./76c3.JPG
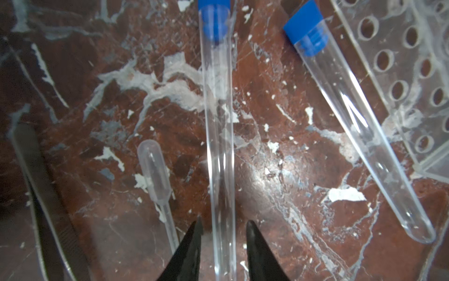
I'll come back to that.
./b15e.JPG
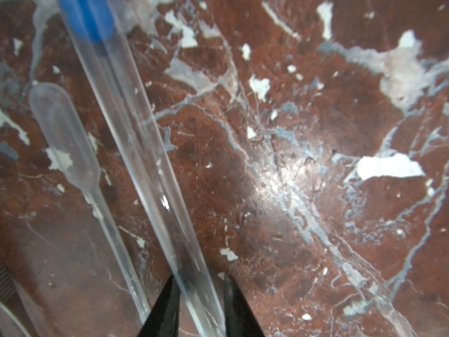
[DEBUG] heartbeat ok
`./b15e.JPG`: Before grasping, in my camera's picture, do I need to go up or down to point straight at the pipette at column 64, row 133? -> Up, in the camera frame.
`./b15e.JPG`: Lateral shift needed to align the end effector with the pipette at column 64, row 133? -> 5.2 centimetres left, roughly.
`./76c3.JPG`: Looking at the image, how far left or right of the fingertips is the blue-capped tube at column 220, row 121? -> About 0.1 centimetres left, I think.
